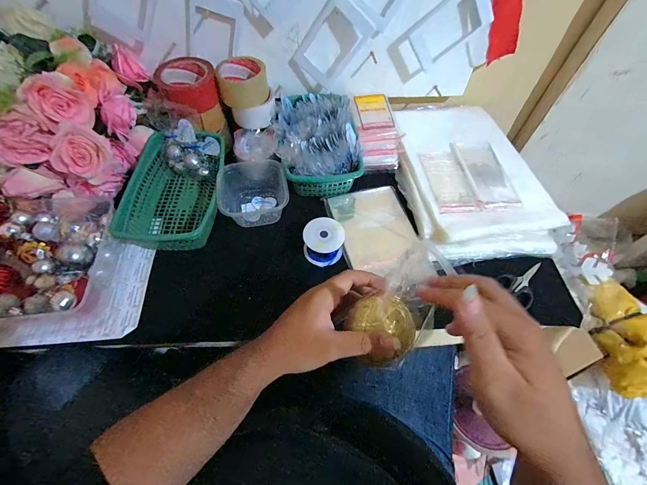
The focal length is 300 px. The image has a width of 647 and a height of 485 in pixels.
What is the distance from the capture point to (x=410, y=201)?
0.550 m

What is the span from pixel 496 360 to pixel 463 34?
0.640 m

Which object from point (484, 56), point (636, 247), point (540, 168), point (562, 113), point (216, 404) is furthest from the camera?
point (636, 247)

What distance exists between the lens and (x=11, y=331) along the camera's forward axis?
0.441 metres

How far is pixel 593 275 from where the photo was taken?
35.38 inches

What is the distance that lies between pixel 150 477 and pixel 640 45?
3.473ft

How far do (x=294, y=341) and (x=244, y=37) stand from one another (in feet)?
1.883

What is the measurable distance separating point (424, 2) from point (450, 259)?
462 mm

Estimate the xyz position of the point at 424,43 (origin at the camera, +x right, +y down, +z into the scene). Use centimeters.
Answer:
(19.8, -39.0, 58.9)

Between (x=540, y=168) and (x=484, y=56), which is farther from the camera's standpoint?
(x=540, y=168)

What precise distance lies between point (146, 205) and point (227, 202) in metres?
0.149

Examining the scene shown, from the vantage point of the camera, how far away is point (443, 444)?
17.72 inches

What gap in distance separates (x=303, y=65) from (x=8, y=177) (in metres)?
0.542

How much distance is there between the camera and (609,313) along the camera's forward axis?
0.839 metres

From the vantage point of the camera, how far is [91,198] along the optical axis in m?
0.532

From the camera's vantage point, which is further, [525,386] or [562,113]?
[562,113]

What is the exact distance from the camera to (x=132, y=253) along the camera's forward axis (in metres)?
0.518

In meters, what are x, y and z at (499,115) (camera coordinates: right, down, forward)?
(0.480, -0.347, 0.822)

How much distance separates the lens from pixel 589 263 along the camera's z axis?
90.5 centimetres

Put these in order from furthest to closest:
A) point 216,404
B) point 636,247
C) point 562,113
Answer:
point 636,247 > point 562,113 > point 216,404

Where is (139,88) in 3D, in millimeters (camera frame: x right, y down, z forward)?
(-345, -289, 567)

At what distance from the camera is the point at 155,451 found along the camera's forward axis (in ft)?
0.899

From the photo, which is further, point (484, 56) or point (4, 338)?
point (484, 56)
